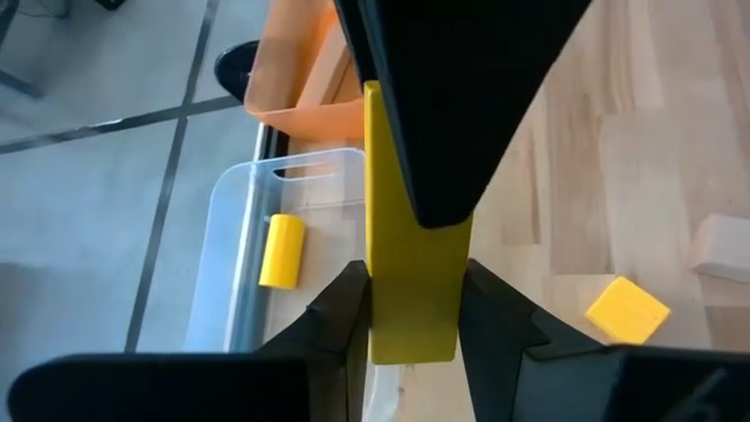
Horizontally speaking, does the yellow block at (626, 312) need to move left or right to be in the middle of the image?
left

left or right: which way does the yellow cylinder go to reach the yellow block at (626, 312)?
right

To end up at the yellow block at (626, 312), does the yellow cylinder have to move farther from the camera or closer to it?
closer

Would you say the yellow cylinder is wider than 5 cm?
no

